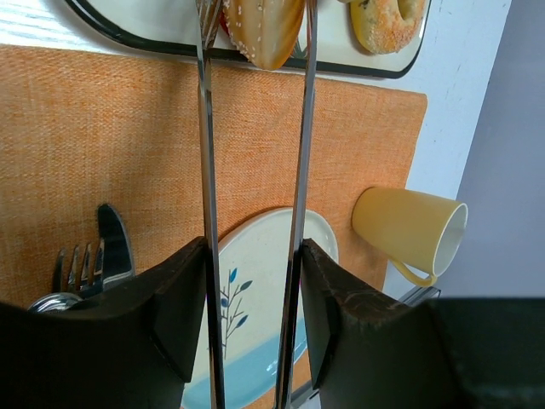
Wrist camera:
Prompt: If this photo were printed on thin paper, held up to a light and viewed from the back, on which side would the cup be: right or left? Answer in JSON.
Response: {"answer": "left"}

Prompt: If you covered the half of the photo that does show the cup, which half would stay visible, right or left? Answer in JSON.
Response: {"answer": "left"}

